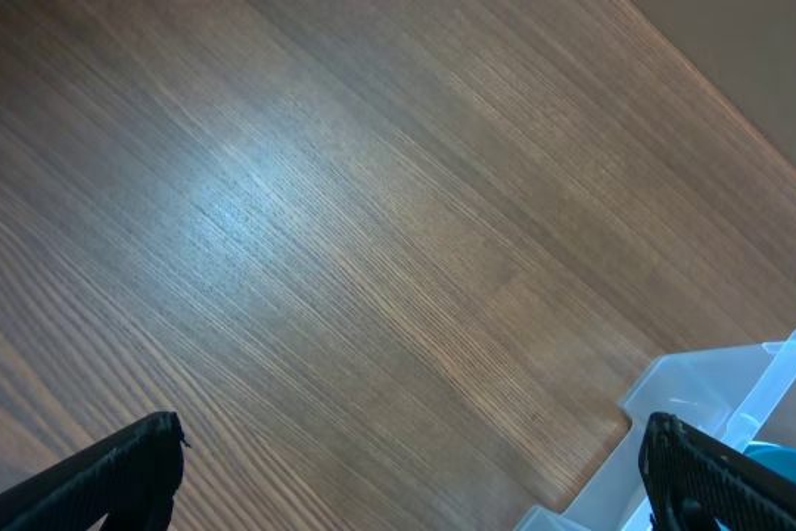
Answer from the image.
Please report the distance between the fingertips and the container at (749,397).
A) 13 centimetres
B) 46 centimetres
C) 25 centimetres
Answer:
C) 25 centimetres
